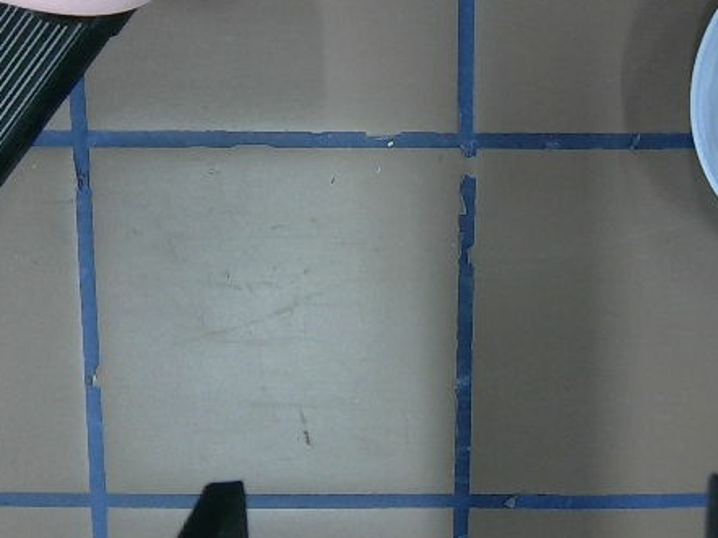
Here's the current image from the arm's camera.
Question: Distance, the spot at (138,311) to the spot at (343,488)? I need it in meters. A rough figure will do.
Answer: 0.18 m

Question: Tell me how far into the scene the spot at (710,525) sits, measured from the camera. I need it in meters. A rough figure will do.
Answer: 0.14 m

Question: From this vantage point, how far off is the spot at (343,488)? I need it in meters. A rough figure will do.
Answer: 0.51 m

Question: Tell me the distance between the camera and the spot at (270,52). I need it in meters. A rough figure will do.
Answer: 0.46 m

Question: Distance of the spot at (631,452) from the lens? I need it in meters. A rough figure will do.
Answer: 0.50 m

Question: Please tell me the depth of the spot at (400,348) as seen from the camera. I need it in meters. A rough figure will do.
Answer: 0.49 m

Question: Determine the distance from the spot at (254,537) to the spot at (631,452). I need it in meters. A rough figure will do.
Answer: 0.26 m

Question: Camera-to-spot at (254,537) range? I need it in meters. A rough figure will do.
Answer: 0.52 m

